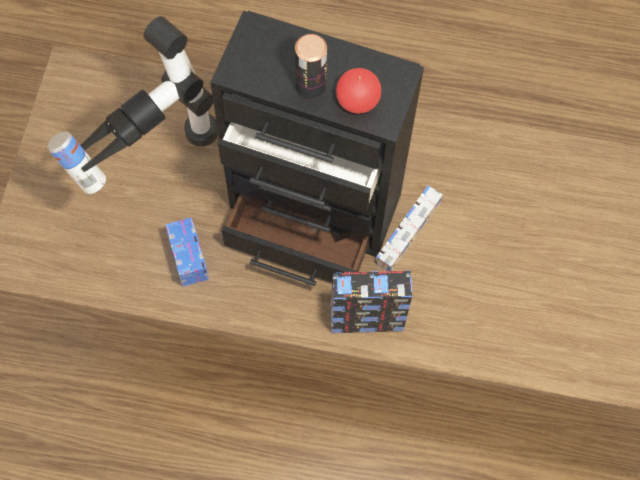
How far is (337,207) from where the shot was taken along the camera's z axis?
2249mm

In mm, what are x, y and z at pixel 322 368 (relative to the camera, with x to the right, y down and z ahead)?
(7, 370, 3202)

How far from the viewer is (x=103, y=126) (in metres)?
2.216

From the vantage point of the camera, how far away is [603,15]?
12.053 feet

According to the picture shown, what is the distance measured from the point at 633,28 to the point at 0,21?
207.5cm

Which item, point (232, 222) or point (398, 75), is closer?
point (398, 75)

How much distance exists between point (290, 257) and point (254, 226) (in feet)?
0.464

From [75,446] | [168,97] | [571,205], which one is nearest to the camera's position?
[168,97]

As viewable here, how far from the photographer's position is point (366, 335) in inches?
93.07

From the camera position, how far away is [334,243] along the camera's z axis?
2423 mm

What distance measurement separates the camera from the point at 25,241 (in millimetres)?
2439

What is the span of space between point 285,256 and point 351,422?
3.093 feet

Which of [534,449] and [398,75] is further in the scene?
[534,449]

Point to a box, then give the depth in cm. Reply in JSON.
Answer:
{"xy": [187, 252], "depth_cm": 235.7}

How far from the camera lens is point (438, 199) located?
243.6 cm

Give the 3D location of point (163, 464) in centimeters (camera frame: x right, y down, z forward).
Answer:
(-43.5, 62.3, 309.1)

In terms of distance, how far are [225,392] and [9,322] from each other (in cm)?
66.9

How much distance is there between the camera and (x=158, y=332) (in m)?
3.238
